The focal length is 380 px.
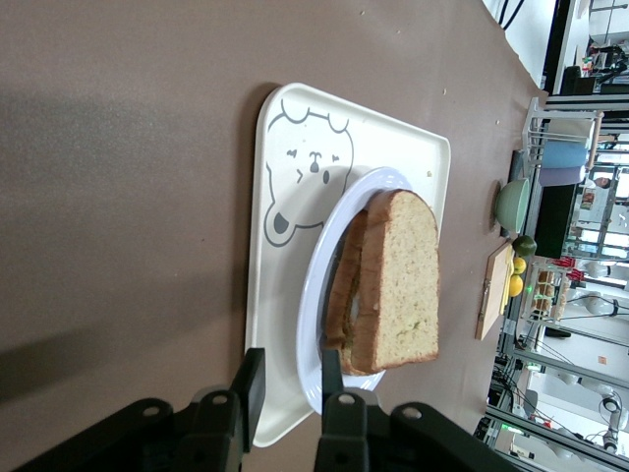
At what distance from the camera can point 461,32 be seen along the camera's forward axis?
515mm

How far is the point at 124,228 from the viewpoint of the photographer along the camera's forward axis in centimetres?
18.2

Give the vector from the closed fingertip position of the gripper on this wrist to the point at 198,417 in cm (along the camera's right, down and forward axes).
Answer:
(-2.4, -1.2, -5.7)

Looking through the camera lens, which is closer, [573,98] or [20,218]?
[20,218]

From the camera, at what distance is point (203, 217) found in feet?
0.720

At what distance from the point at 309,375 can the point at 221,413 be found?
17.4cm

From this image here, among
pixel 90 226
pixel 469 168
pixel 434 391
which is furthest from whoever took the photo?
pixel 434 391

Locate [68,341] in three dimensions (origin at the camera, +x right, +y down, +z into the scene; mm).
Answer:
(-112, 46, 170)

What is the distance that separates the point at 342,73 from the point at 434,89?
0.717 feet

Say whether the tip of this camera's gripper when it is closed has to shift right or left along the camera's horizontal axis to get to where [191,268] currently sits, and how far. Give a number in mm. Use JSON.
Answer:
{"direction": "left", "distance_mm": 62}

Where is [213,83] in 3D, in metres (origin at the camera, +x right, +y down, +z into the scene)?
(-0.057, -0.086, 0.208)

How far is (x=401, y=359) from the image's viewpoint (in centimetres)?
30.0

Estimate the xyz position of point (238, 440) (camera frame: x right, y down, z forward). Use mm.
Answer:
(-24, 60, 114)

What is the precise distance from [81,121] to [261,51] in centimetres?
11.9

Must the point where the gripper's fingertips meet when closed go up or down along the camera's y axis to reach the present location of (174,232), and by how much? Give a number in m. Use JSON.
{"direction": "up", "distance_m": 0.066}

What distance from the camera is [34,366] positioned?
0.160m

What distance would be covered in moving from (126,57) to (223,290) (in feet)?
0.451

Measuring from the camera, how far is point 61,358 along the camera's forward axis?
0.168m

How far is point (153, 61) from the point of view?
0.179 metres

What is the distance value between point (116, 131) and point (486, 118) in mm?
705

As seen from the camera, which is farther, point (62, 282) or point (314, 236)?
point (314, 236)

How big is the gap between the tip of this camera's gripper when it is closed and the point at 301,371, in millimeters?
102

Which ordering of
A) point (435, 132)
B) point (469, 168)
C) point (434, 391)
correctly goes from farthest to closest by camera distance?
1. point (434, 391)
2. point (469, 168)
3. point (435, 132)

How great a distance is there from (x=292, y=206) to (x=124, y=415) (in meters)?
0.193

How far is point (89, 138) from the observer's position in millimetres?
162

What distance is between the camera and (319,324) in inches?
11.94

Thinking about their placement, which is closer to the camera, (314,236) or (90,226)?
(90,226)
